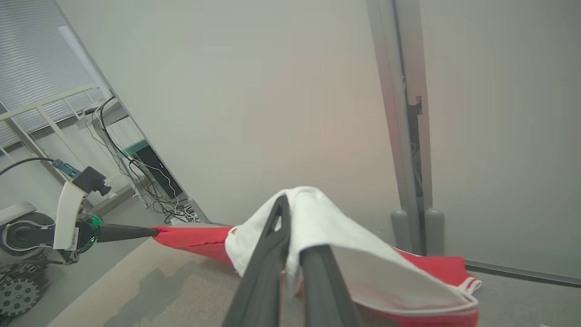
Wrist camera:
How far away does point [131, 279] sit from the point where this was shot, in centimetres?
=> 49 centimetres
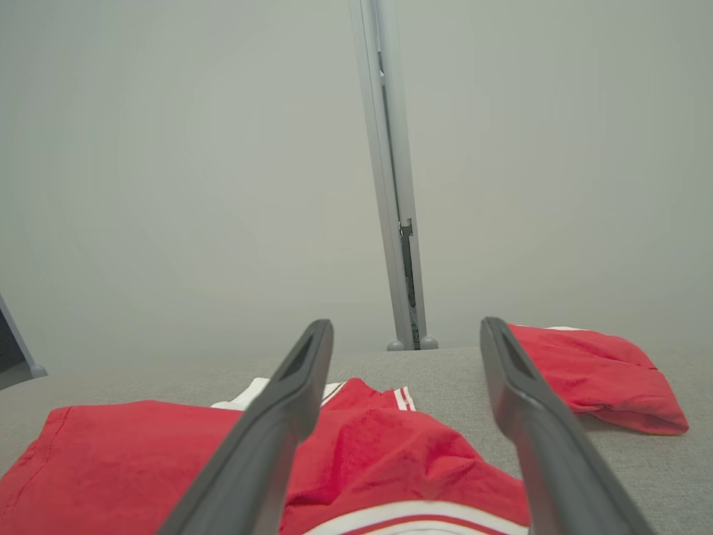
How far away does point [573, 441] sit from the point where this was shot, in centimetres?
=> 6 centimetres
